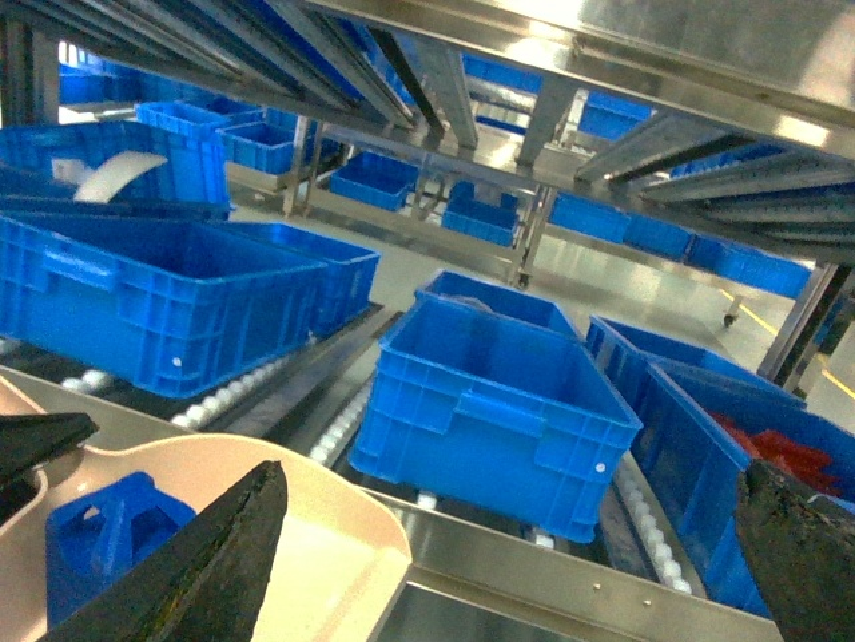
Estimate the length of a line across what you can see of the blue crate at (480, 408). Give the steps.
Real size ≈ 29.6 cm
Edges: (375, 374), (622, 455)
Size in pixels = √((622 - 375)² + (455 - 374)²) = 260 px
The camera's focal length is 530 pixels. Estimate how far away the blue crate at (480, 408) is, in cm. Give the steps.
Distance from the camera = focal length · real size / size in pixels = 530 · 29.6 / 260 = 60.3 cm
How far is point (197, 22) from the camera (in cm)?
82.0
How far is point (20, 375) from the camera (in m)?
0.594
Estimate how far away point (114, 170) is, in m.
1.005
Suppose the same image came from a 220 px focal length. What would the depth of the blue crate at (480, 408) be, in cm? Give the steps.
Distance from the camera = focal length · real size / size in pixels = 220 · 29.6 / 260 = 25.0 cm
